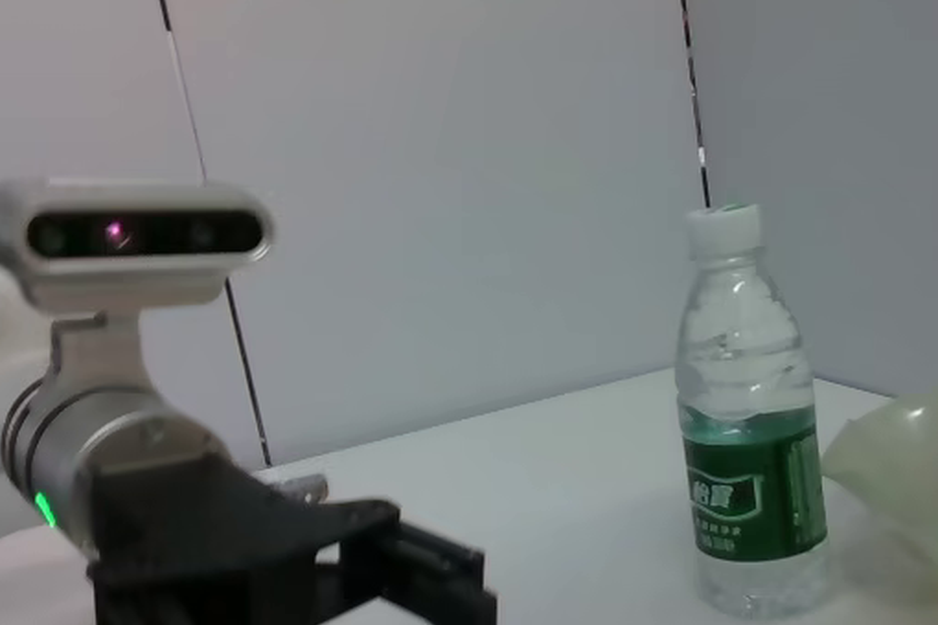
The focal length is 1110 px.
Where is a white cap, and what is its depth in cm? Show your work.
Pixel: (729, 230)
Edge pixels: (689, 237), (760, 226)
Apparent span = √((760 - 689)² + (237 - 226)²) = 72 px
Actual span ≈ 3.0 cm
Depth = focal length × actual span / apparent span = 1110 × 3.0 / 72 = 46.2 cm
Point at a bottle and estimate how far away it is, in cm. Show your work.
Pixel: (745, 374)
Edge pixels: (728, 208), (766, 618)
Apparent span = √((766 - 728)² + (618 - 208)²) = 412 px
Actual span ≈ 17.9 cm
Depth = focal length × actual span / apparent span = 1110 × 17.9 / 412 = 48.2 cm
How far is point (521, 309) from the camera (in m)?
0.925
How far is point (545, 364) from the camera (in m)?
0.942
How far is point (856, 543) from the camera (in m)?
0.558
